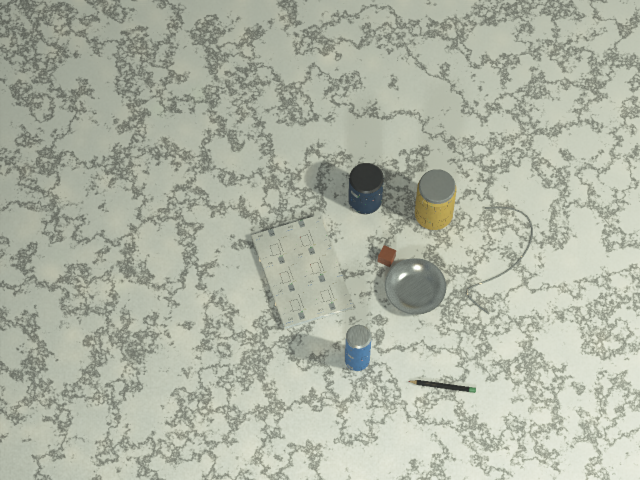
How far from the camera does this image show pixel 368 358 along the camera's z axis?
4.590 metres

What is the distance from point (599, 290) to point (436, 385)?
1.381 ft

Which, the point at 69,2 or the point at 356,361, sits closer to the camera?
the point at 356,361

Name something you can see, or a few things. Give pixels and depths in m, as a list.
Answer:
- block [386, 256]: 4.708 m
- can [365, 188]: 4.688 m

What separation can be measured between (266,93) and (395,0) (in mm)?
381

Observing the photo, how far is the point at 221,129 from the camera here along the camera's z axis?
15.978 ft

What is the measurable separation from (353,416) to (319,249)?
0.385 metres

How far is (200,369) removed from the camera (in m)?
4.625

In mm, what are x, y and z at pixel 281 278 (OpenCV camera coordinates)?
(-83, 83, 4699)

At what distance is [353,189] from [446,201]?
0.203m

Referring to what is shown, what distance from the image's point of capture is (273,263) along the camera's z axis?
4.714 meters

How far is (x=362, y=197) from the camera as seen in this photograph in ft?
15.441

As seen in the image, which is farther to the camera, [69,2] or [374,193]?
[69,2]

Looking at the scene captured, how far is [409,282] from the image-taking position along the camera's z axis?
471.1 centimetres

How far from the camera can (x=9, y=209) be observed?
4.781m

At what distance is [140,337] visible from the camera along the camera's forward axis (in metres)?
4.655

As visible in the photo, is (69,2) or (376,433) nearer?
(376,433)

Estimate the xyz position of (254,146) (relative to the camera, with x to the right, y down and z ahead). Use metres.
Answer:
(-0.145, -0.207, 4.853)
